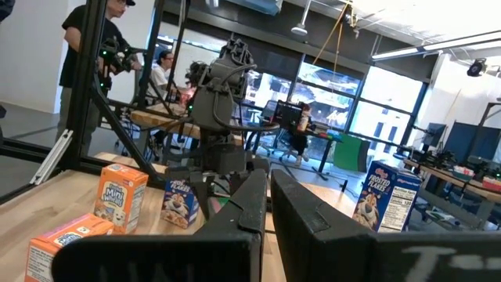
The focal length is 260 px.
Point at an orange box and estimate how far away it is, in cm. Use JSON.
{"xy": [122, 181], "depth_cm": 46.0}
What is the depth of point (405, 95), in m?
4.886
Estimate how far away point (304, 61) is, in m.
4.680
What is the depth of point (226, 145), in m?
0.403
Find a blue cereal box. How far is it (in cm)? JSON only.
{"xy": [387, 199], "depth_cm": 38.3}
